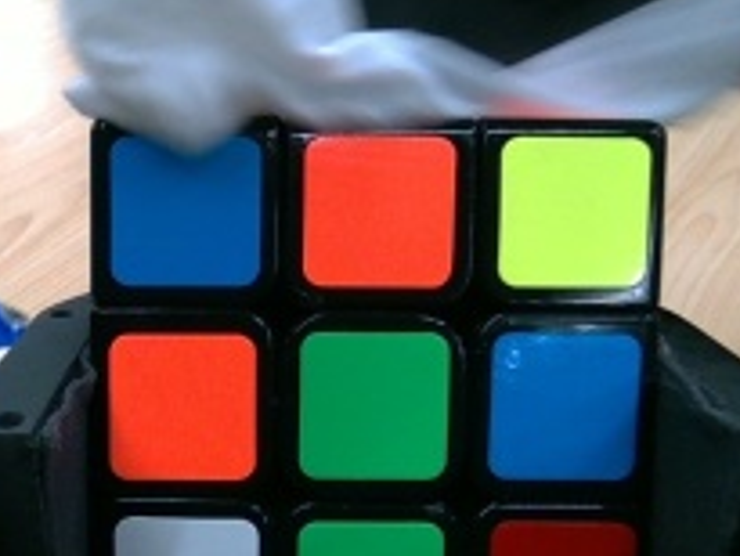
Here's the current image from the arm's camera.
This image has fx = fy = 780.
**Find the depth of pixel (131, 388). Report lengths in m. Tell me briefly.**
Pixel (131, 388) is at a depth of 0.083 m.

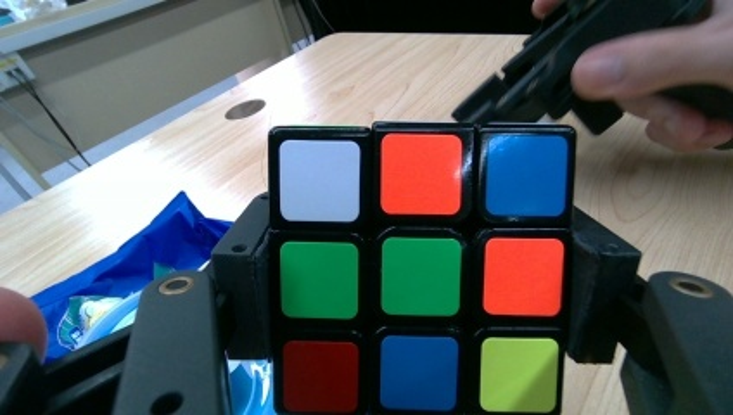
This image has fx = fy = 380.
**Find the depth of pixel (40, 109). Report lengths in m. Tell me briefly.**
Pixel (40, 109) is at a depth of 1.194 m.

